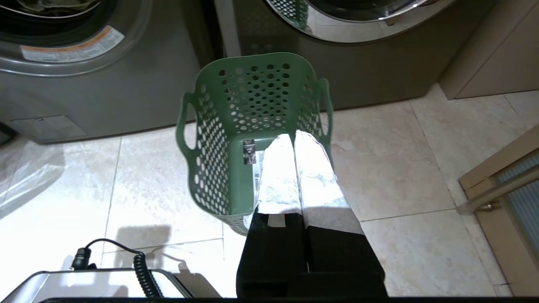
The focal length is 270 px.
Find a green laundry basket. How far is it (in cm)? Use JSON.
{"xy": [257, 96], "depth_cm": 75.4}
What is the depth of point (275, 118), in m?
0.84
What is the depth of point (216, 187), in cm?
67.5
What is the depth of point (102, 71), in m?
0.68
